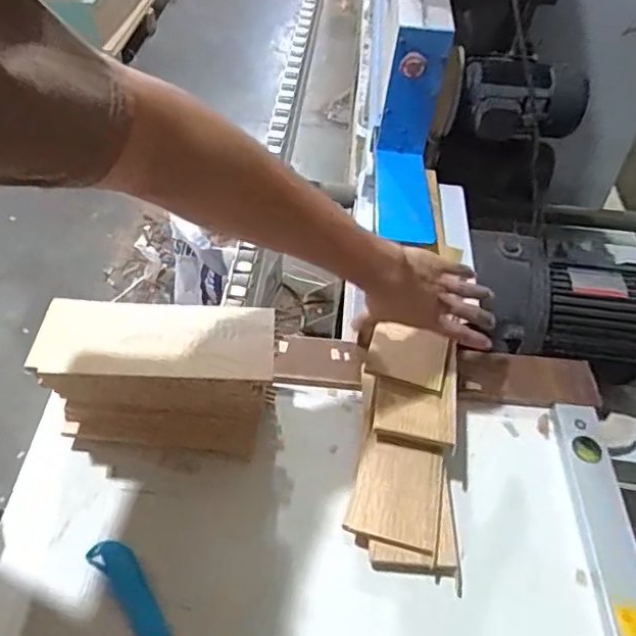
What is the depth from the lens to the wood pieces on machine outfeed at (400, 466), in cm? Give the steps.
Opposite edges: (452, 346), (456, 586)
Actual size parallel to the image plane ≈ 27.6 cm
Apparent size = sqrt((456 - 452)^2 + (586 - 346)^2) = 240 px
Focal length ≈ 570 px
Distance = focal length * actual size / apparent size = 570 * 27.6 / 240 = 65.5 cm
